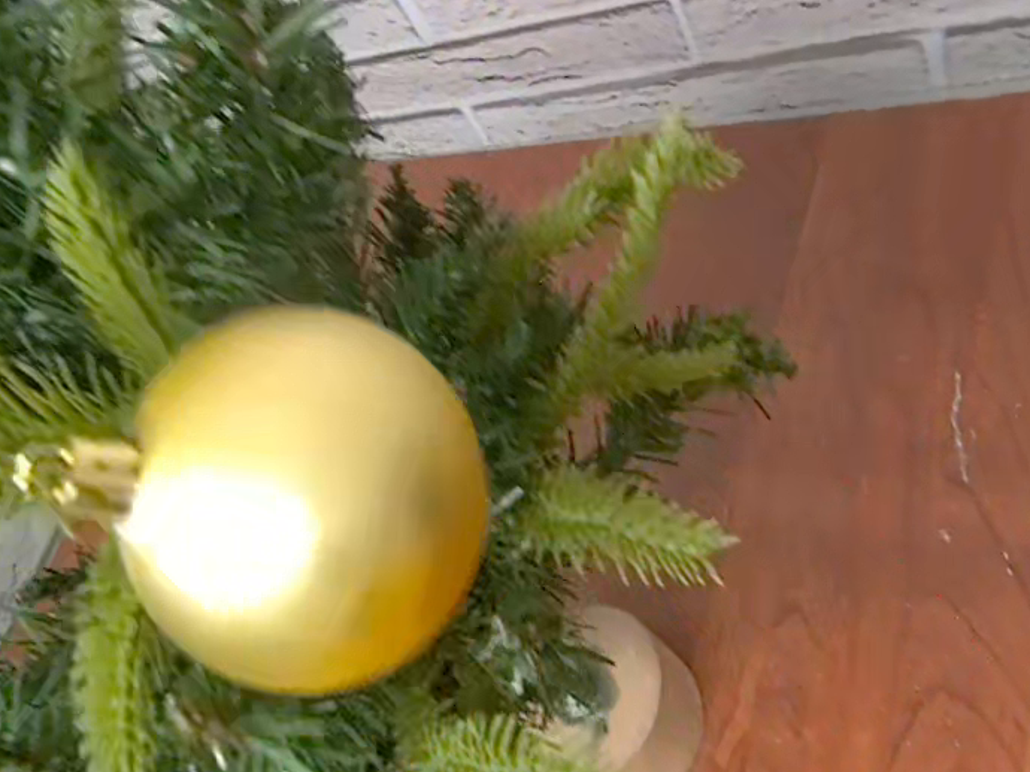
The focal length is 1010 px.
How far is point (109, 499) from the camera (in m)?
0.14
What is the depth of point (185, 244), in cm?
20.6
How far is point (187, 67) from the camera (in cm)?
20.4
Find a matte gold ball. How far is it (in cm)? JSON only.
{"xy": [305, 527], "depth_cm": 14.5}
